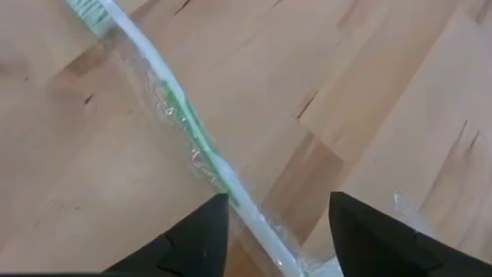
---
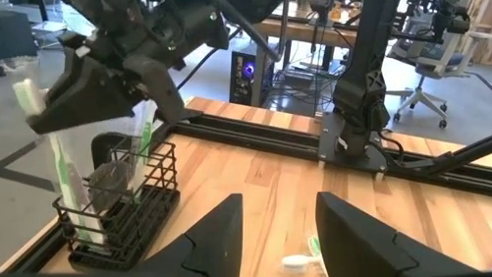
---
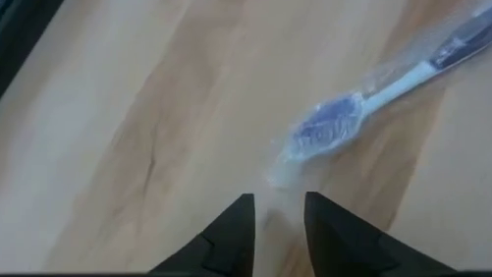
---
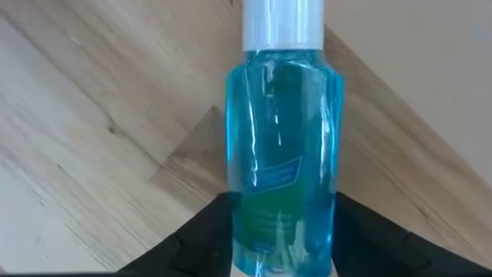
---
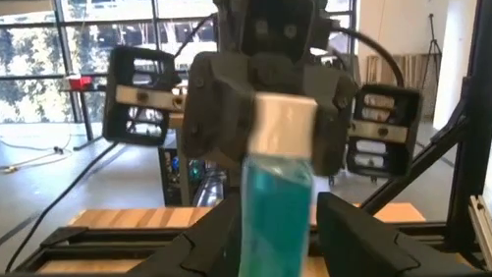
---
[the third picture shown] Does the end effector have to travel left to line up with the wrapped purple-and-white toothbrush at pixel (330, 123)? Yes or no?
No
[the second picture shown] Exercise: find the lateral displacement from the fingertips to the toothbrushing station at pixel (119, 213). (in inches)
Estimate: 7.4 in to the left.
